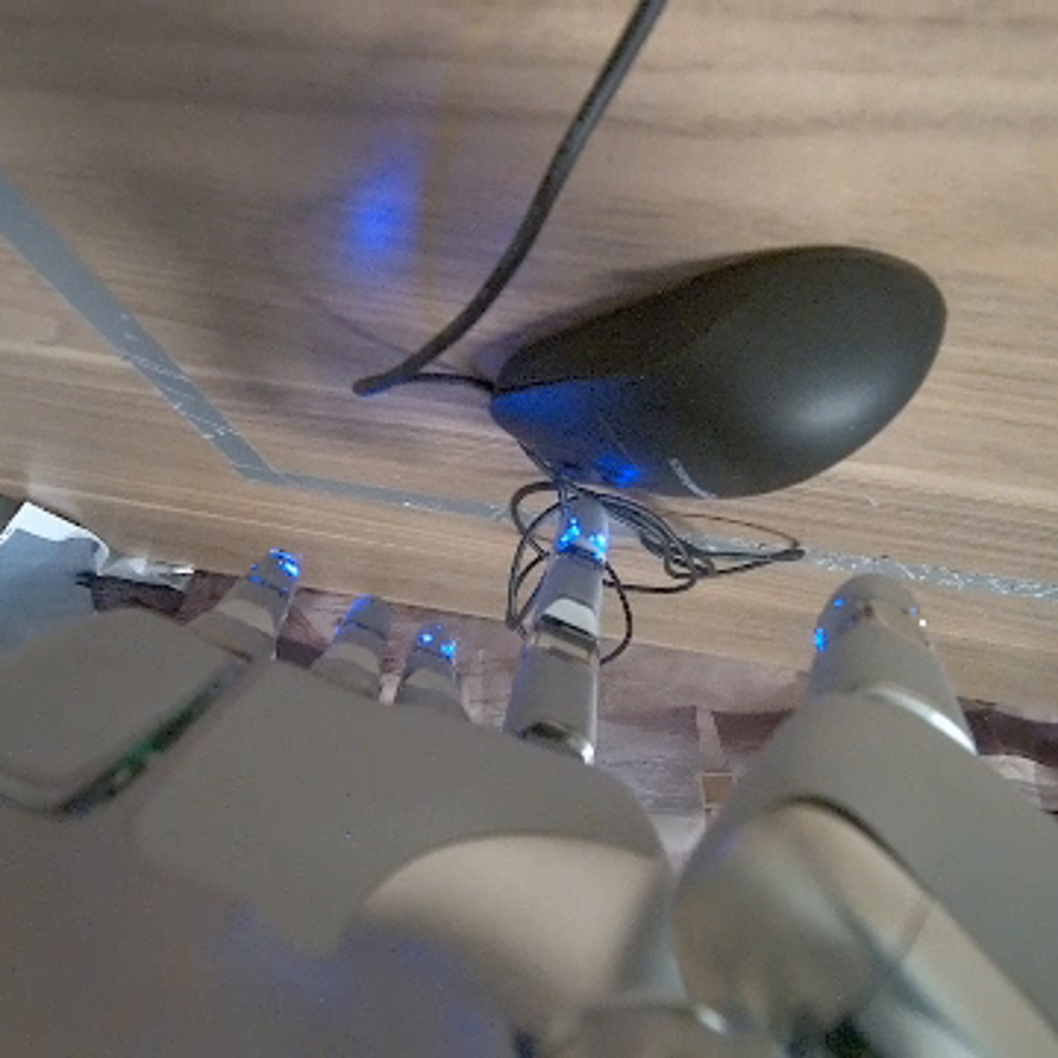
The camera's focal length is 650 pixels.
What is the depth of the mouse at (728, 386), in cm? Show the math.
Actual size ~ 4.8 cm
Edge pixels: (686, 279), (770, 489)
Apparent size = sqrt((770 - 686)**2 + (489 - 279)**2) = 226 px
Depth = focal length * actual size / apparent size = 650 * 4.8 / 226 = 13.8 cm
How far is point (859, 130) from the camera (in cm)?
10.4
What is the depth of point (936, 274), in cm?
12.8
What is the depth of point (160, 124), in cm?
12.8
